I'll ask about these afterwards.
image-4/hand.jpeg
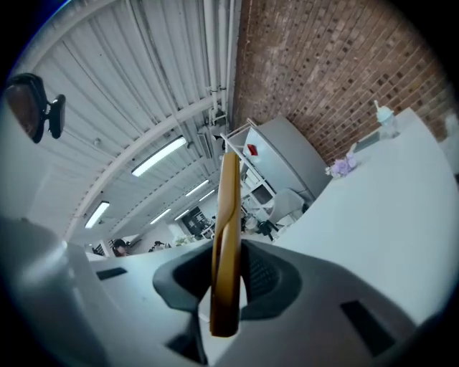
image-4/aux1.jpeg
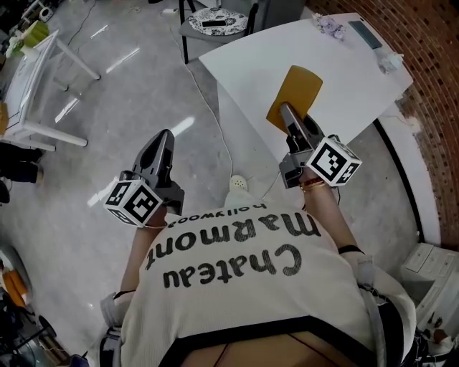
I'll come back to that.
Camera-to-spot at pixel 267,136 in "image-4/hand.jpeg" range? 1057 millimeters
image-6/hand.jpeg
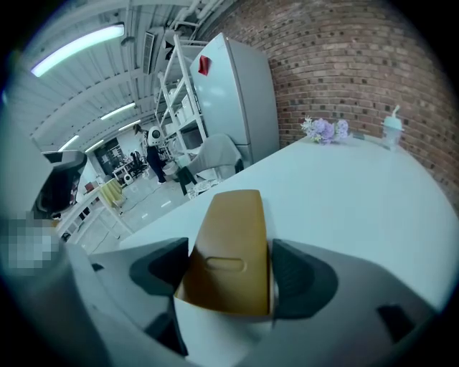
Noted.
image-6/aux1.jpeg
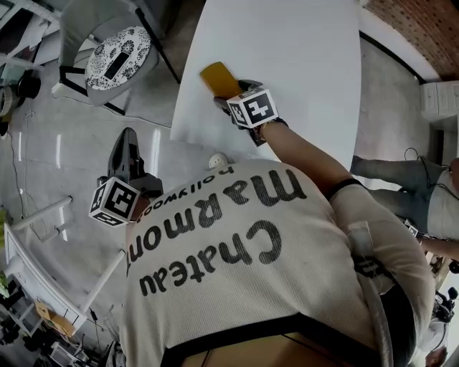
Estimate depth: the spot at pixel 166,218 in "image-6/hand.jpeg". 200 millimeters
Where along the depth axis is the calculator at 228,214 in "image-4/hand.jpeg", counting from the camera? 92 millimeters
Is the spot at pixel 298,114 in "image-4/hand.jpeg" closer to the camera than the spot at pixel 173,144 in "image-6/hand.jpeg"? yes
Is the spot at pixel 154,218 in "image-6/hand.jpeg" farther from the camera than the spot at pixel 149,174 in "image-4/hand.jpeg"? no
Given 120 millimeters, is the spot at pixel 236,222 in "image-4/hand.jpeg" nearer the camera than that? yes
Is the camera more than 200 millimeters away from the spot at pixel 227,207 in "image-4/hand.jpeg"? no
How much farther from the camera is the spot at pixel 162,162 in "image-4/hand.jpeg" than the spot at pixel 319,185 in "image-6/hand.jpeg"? 2431 millimeters
